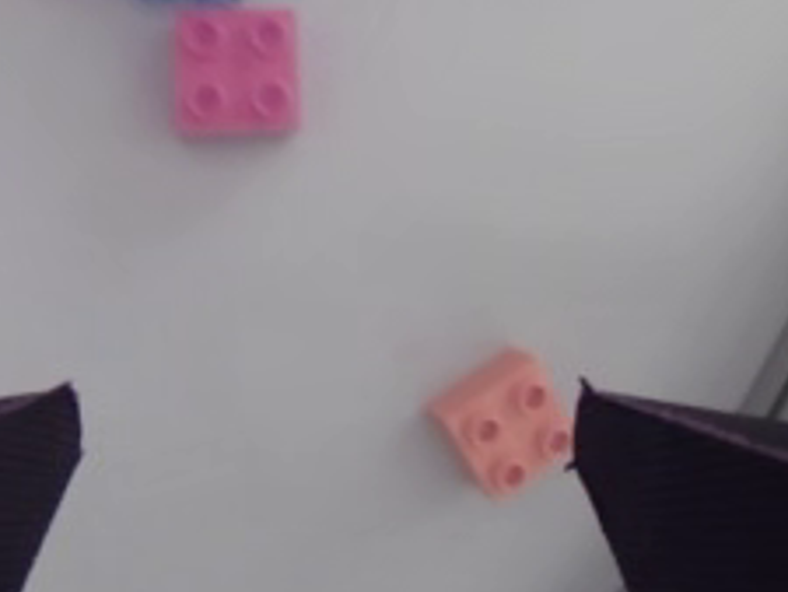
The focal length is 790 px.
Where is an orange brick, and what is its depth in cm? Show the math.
Position in the image: (499, 422)
Edges: (457, 455), (555, 392)
Span in the image = sqrt((555 - 457)**2 + (455 - 392)**2) = 117 px
True span ~ 3.2 cm
Distance = focal length * true span / span in the image = 790 * 3.2 / 117 = 21.6 cm
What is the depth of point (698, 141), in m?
0.241
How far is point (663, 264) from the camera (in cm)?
23.8
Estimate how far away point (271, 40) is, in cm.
19.9
